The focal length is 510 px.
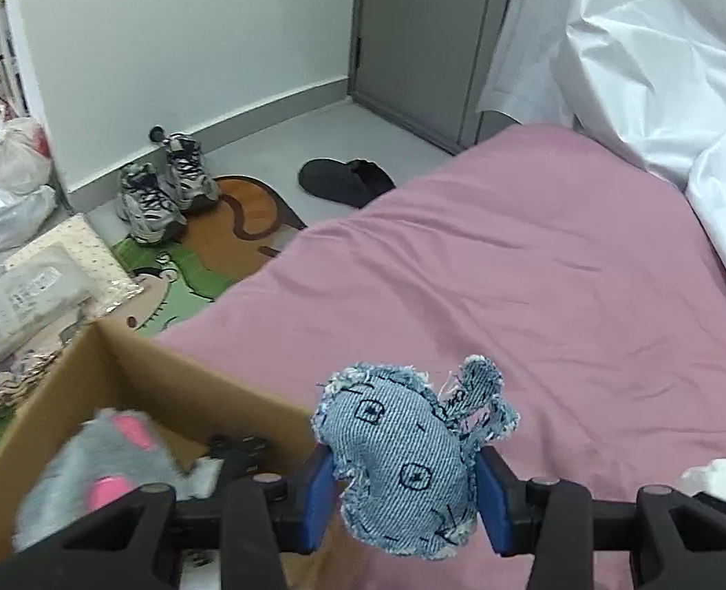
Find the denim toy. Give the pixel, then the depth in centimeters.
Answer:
(407, 461), 13.5 centimeters

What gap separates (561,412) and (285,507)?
0.238 metres

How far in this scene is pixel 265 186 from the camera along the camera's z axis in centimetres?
120.0

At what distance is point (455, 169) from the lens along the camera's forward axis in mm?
474

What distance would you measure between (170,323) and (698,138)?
0.886 meters

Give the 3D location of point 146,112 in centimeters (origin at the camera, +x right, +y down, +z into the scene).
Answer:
(-53.4, -45.2, 112.5)

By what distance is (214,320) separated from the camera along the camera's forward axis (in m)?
0.339

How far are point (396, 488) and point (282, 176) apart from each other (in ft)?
3.864

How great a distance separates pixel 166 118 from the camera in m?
1.179

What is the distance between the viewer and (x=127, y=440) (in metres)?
0.203

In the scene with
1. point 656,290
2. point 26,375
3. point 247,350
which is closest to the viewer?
point 247,350

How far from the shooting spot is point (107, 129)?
107.5 cm

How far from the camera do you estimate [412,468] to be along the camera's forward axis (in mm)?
134

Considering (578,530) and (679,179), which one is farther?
(679,179)

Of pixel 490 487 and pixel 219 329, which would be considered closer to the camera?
pixel 490 487

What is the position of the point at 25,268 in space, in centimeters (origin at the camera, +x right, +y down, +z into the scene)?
(-72.8, -7.0, 92.7)

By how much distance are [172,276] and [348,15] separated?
0.927 metres

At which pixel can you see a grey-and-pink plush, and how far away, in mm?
(101,468), 181 mm

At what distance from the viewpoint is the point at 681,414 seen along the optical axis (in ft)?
0.968
